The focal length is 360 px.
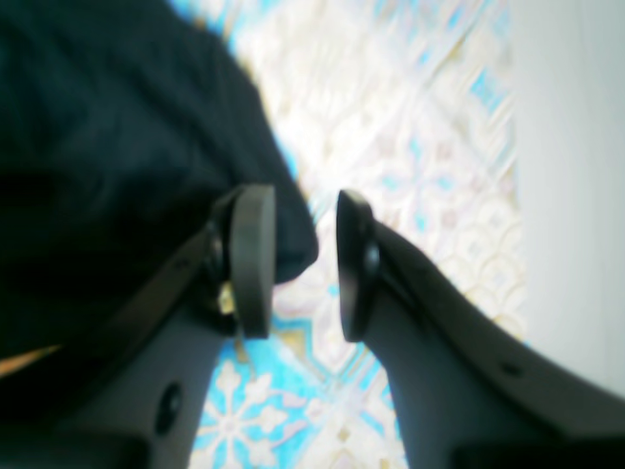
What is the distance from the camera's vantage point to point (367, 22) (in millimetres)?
225

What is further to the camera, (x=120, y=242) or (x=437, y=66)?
(x=437, y=66)

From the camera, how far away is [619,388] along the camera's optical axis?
28.3 centimetres

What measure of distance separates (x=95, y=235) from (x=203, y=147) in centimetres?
6.3

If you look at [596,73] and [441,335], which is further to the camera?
[596,73]

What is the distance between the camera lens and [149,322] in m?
0.065

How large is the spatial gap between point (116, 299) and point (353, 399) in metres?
0.140

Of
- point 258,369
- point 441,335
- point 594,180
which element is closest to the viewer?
point 441,335

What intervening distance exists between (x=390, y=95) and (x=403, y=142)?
0.102 feet

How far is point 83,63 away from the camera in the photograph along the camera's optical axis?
0.520 feet

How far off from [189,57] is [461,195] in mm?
184

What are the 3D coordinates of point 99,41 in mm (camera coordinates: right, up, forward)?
(-102, 93, 167)

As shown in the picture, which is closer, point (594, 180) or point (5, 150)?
point (5, 150)

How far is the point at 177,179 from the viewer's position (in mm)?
167

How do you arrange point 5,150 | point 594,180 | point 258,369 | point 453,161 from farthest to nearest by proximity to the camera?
point 594,180 → point 453,161 → point 258,369 → point 5,150

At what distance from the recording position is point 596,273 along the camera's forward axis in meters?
0.282

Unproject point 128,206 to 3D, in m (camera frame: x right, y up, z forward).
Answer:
(-0.083, 0.013, 0.158)

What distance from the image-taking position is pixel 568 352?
0.266m

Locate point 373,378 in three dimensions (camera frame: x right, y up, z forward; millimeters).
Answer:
(36, -85, 213)

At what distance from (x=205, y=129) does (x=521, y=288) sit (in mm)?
232

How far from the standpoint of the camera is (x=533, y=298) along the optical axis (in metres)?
0.257

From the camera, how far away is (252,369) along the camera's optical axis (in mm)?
190

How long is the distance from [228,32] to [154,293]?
174 millimetres
